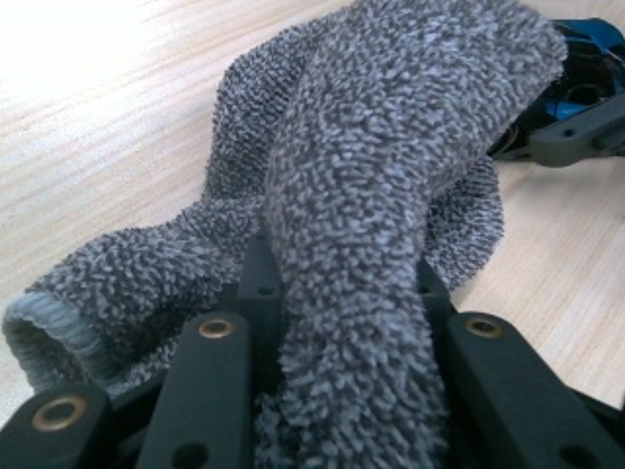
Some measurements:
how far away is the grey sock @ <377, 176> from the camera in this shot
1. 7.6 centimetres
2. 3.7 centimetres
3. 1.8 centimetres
1. 7.6 centimetres
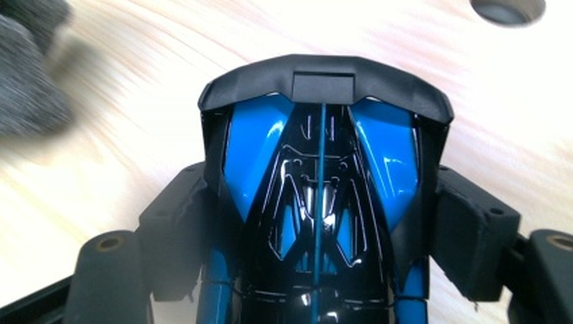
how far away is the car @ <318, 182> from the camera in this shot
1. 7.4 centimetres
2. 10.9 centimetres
1. 7.4 centimetres
